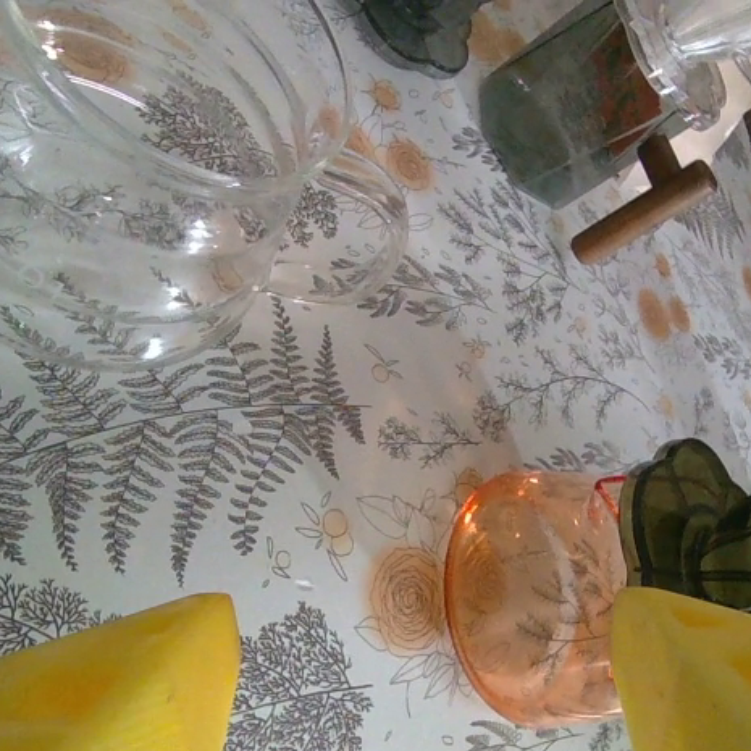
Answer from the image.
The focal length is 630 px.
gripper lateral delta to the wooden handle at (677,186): 5 in right
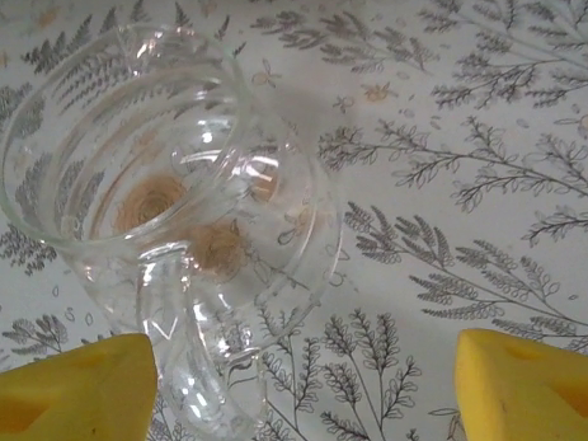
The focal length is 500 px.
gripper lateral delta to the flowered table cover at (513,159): 4 in right
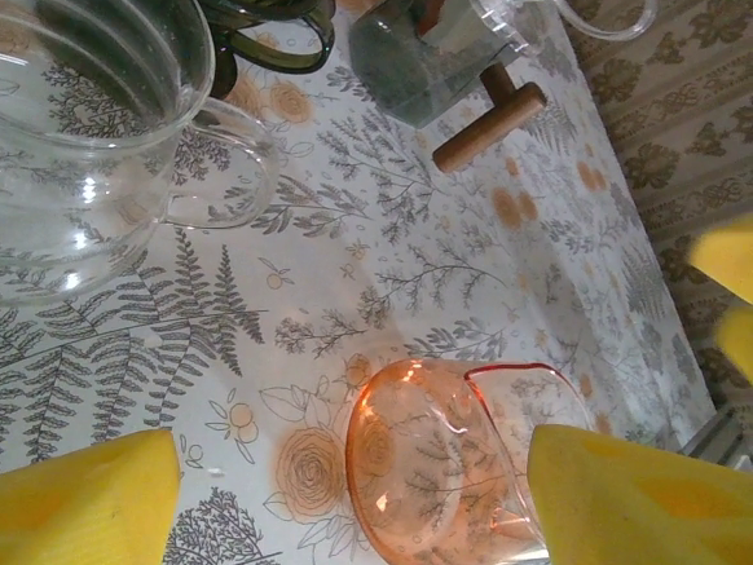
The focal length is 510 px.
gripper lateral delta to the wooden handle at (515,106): 4 in right
